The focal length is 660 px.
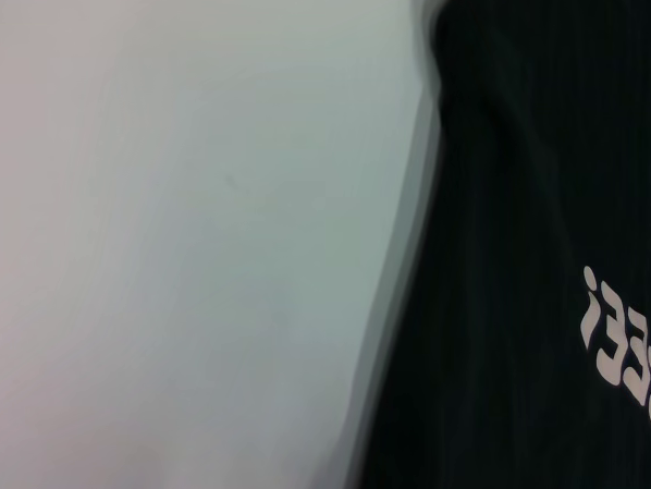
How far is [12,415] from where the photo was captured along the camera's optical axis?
12.8 centimetres

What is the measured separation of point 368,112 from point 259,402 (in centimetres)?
10.9

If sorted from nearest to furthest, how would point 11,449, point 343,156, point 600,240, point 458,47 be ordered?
point 11,449, point 343,156, point 458,47, point 600,240

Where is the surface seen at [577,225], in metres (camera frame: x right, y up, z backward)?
(0.131, 0.010, -0.350)

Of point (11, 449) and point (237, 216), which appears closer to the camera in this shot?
point (11, 449)

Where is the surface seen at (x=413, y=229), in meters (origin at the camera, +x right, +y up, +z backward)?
(0.032, 0.006, -0.242)

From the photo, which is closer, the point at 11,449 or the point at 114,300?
the point at 11,449

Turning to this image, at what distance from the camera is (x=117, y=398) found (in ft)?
0.47

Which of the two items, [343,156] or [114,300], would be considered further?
[343,156]

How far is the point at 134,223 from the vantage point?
0.15m

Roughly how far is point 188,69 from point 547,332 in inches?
7.75

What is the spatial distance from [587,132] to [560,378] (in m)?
0.15

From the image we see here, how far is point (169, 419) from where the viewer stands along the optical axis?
0.504ft

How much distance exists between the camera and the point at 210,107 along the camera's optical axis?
0.18 metres

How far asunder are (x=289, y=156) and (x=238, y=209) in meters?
0.03

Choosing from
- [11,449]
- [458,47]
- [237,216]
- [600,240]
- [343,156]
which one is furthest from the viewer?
[600,240]

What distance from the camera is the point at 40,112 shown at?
14.2 cm

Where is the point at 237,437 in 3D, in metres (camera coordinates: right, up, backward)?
(-0.022, -0.049, -0.168)

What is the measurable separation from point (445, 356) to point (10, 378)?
5.71 inches

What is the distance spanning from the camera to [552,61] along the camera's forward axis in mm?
350

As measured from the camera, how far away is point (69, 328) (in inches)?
5.48

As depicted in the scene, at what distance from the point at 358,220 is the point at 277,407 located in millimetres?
70

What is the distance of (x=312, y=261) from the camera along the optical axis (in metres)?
0.20
